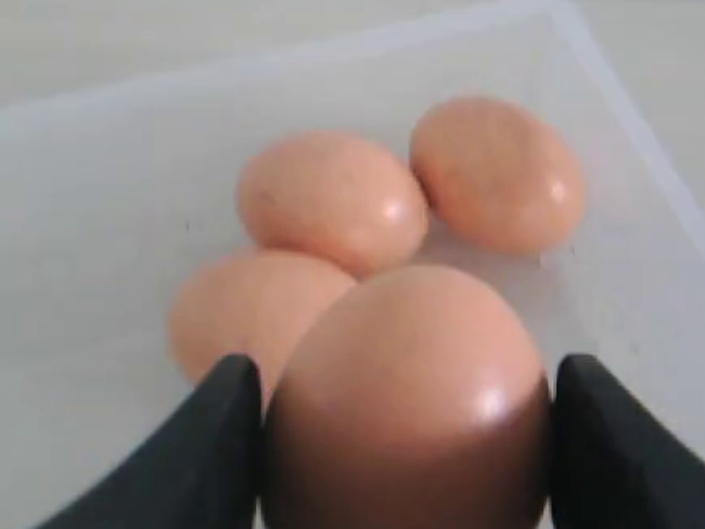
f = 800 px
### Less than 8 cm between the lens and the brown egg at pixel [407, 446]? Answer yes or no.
No

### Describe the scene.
Three brown eggs rest in a pale, translucent container. In the foreground, a fourth brown egg sits between two dark gripper fingers. The picture is somewhat blurry.

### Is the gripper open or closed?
It is closed around an egg.

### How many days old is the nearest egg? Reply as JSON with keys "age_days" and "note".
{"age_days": null, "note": "The photo can't show the egg's age."}

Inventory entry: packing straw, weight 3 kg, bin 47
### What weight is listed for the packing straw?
3 kg

